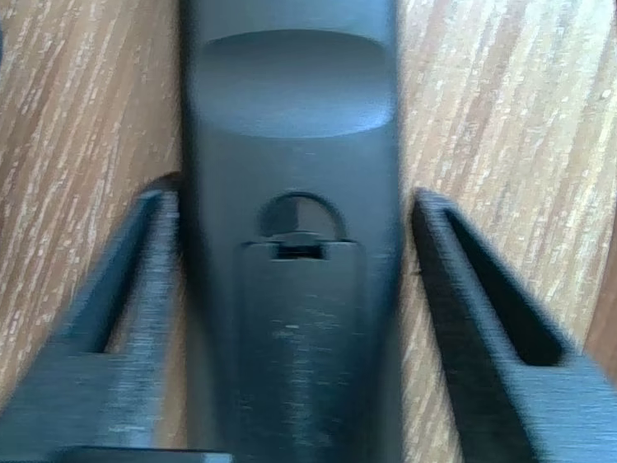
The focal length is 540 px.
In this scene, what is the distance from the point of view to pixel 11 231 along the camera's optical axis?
12.2 centimetres

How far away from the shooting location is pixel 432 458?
13.9 centimetres

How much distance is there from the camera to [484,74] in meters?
0.13

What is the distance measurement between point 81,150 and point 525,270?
112 millimetres

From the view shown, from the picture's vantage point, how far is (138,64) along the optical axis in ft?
0.41

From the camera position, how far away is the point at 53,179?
12.3cm

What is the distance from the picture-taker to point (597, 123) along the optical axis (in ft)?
0.45

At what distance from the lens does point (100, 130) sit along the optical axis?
12.4cm

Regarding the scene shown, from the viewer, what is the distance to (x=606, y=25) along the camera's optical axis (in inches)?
5.30

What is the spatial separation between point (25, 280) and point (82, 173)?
0.03 metres

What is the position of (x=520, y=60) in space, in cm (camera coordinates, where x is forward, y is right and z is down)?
(13.2, 5.0, -4.1)

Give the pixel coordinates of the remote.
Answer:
(293,101)

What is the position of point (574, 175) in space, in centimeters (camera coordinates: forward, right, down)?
(13.7, 6.5, -1.4)

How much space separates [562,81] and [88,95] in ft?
0.38

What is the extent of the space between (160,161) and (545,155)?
9.4 cm
